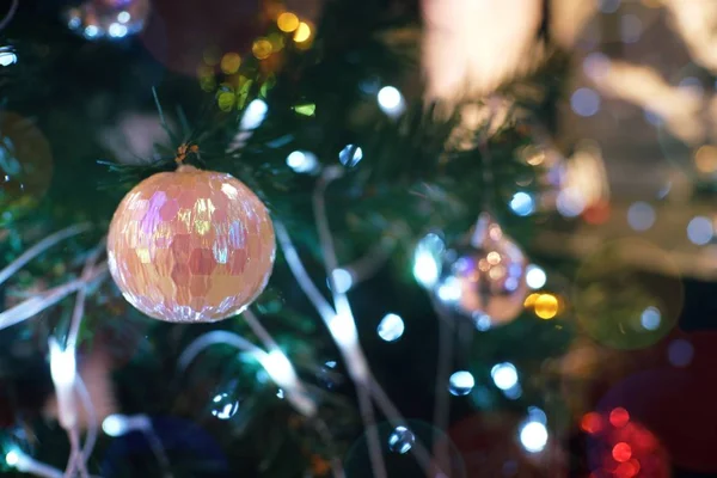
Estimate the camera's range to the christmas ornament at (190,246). It's roughly 35.6 centimeters from the lens.
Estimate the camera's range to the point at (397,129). It's roughly 44.9 centimeters from the lens.
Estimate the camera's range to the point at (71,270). It's roughly 43.9 centimeters from the lens.
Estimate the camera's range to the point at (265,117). It's roughly 40.9 centimeters from the lens.
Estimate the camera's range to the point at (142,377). It's roughly 48.5 centimeters from the lens.
